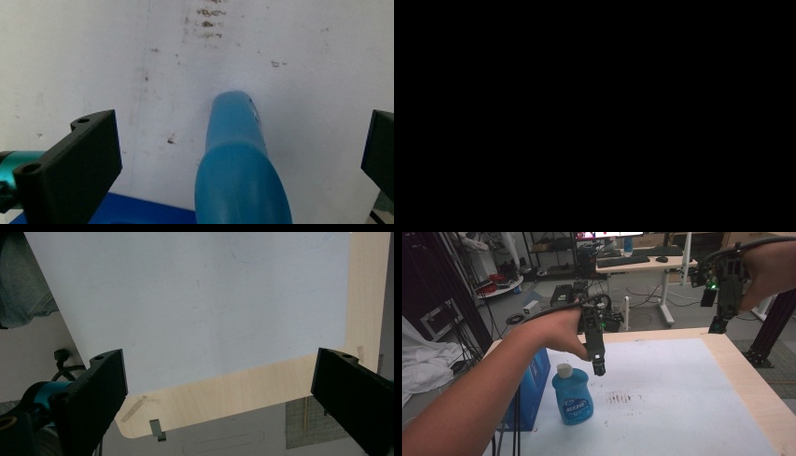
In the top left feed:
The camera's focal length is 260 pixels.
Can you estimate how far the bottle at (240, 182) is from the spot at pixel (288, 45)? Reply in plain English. Roughly 0.181 metres.
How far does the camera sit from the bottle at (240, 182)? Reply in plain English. The bottle at (240, 182) sits about 0.136 metres away.
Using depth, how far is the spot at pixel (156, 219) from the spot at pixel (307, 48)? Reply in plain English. Around 0.252 metres, point to point.
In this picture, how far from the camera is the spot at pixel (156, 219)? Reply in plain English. Maybe 0.307 metres.
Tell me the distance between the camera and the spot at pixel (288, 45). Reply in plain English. Close to 0.265 metres.
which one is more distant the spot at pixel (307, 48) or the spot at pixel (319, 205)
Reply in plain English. The spot at pixel (319, 205) lies farther out.
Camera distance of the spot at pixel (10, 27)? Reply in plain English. The depth is 0.292 metres.
